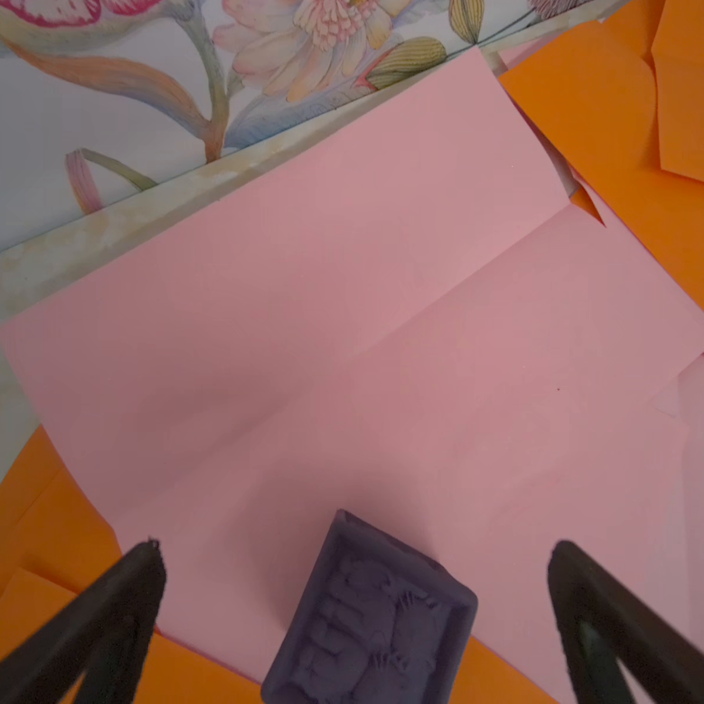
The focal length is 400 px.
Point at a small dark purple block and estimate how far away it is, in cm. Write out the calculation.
Position in the image: (376, 639)
Edges: (299, 604), (456, 672)
Size in pixels = √((456 − 299)² + (672 − 604)²) = 171 px
Actual size ≈ 5.5 cm
Depth = focal length × actual size / size in pixels = 400 × 5.5 / 171 = 12.9 cm
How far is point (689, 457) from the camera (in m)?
0.191
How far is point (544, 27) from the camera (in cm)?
28.3
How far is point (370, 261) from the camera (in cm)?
22.7
